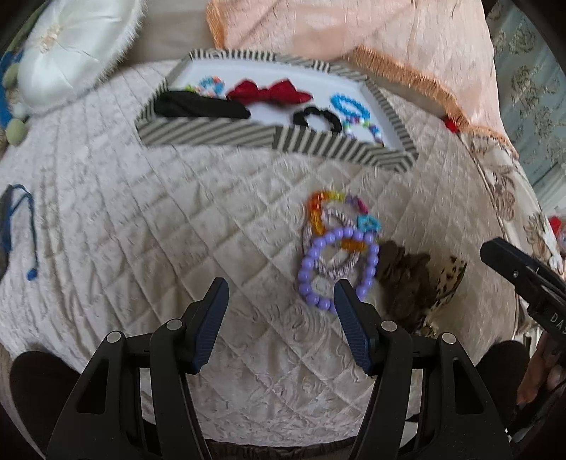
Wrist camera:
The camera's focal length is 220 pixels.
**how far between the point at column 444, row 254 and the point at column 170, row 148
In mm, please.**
336 mm

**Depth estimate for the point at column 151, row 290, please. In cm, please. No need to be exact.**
14 cm

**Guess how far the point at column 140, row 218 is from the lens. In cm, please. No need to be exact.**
16 cm

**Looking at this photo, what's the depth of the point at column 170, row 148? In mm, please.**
202 mm

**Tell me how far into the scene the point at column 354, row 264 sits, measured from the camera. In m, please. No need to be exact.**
0.17 m

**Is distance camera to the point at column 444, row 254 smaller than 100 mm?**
no

